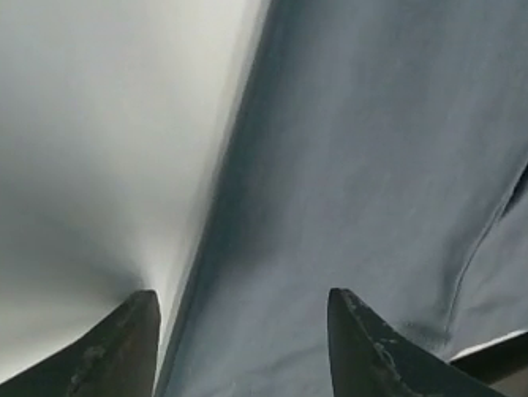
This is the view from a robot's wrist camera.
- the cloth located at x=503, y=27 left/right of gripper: right
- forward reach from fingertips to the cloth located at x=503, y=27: 64mm
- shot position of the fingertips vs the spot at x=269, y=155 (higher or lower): lower
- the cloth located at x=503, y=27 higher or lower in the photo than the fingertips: higher
